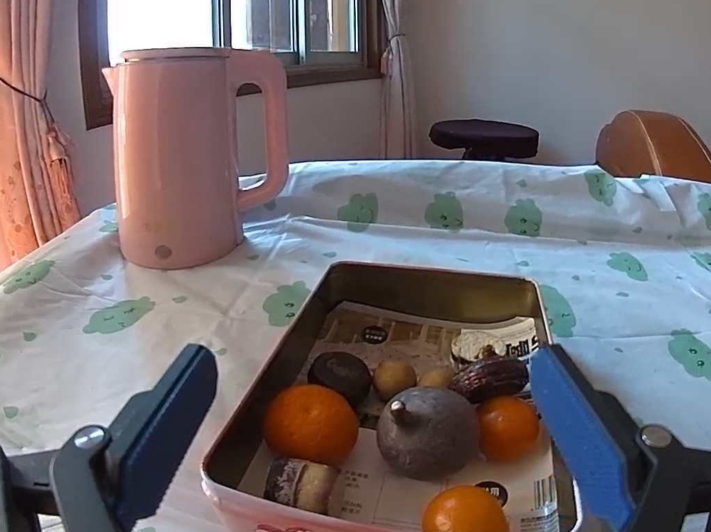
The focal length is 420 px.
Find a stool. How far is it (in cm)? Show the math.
Pixel: (485, 139)
Edges: (429, 137), (538, 142)
Apparent size = √((538 - 429)² + (142 - 137)²) = 109 px
Actual size ≈ 56.6 cm
Distance from the camera = focal length × actual size / apparent size = 420 × 56.6 / 109 = 218.1 cm
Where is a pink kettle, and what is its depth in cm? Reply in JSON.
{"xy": [182, 199], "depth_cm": 37.2}
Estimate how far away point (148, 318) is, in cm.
30.2
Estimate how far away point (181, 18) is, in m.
1.175
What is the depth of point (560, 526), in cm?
13.4
